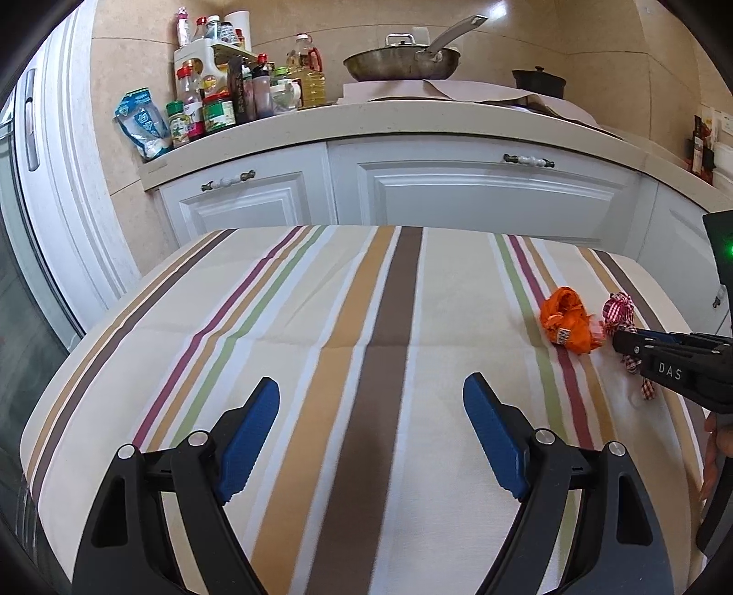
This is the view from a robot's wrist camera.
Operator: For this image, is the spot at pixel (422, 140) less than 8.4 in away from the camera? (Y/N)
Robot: N
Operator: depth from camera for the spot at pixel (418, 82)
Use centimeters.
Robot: Estimated at 49.6 cm.
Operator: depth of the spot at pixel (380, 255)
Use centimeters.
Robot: It's 31.5 cm away.
